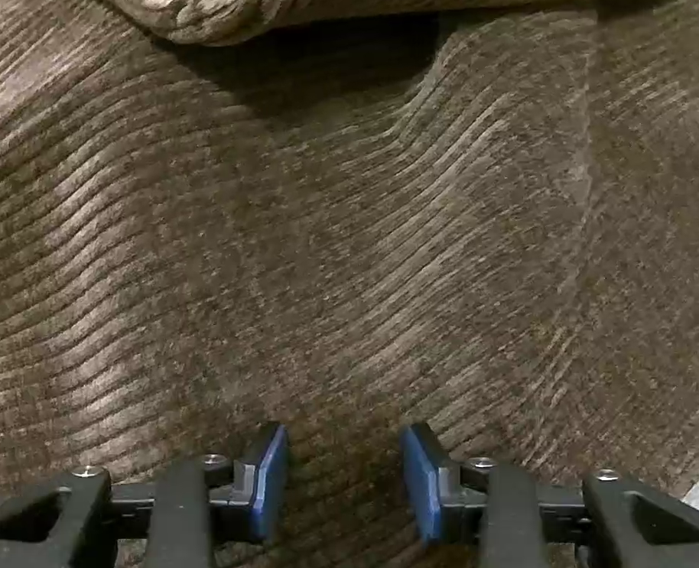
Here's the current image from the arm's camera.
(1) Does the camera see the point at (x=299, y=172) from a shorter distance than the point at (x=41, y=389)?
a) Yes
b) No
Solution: b)
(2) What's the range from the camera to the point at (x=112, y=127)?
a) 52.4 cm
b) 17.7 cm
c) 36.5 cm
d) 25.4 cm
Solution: b)
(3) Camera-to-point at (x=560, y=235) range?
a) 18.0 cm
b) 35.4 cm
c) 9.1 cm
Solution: a)
